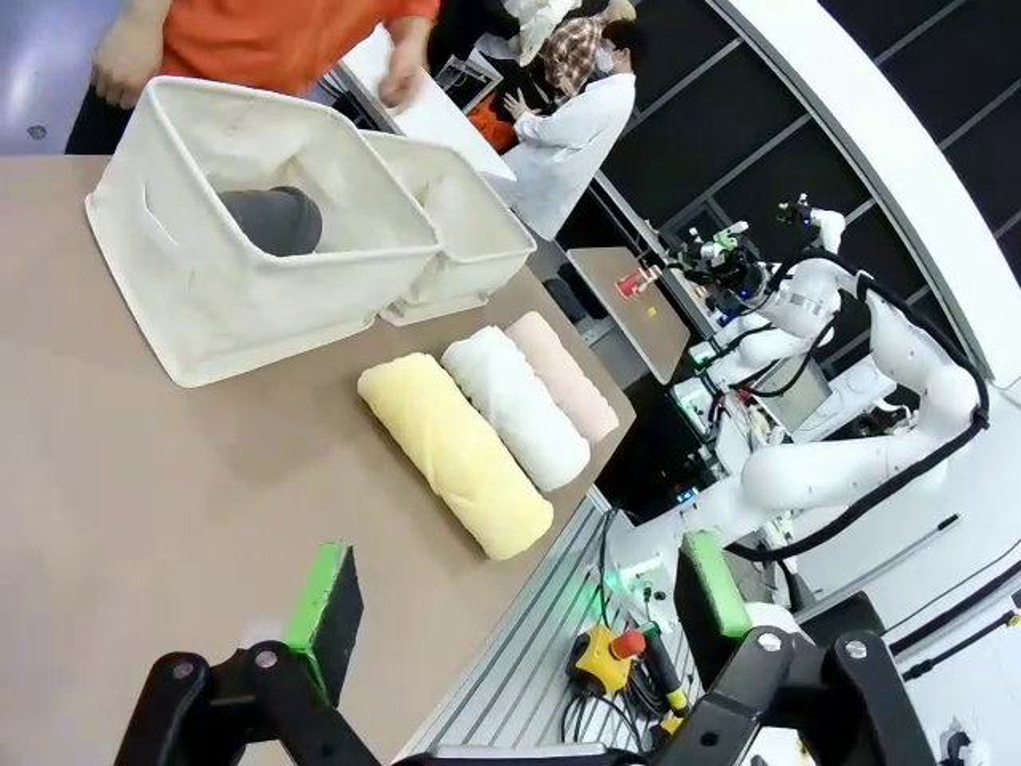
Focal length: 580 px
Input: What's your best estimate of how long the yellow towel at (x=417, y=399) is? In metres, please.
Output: Approx. 0.213 metres
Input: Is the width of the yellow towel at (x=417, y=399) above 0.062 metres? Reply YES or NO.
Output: YES
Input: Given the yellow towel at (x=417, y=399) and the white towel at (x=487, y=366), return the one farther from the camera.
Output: The white towel
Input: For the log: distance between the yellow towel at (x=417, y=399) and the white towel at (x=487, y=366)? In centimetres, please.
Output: Approx. 15.5 centimetres
